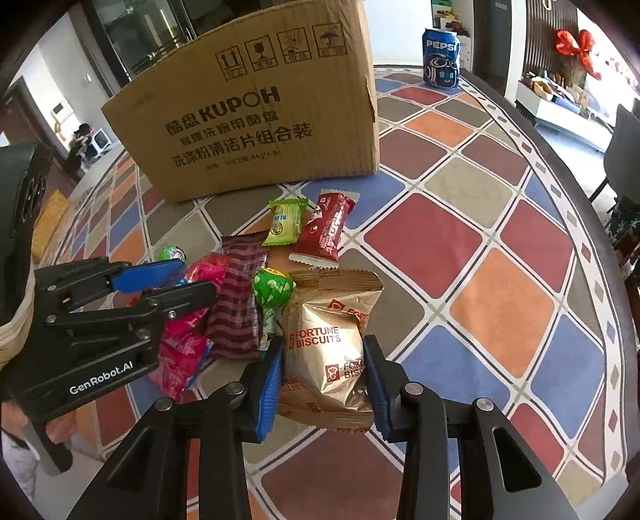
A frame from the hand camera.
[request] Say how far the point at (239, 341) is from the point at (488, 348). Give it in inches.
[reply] Measured point to point, the point at (239, 341) and the point at (488, 348) are 6.1 in apart.
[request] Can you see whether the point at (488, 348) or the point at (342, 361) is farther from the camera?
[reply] Between the point at (342, 361) and the point at (488, 348), the one that lies farther from the camera is the point at (488, 348).
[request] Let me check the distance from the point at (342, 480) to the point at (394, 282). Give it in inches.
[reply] The point at (342, 480) and the point at (394, 282) are 4.9 in apart.
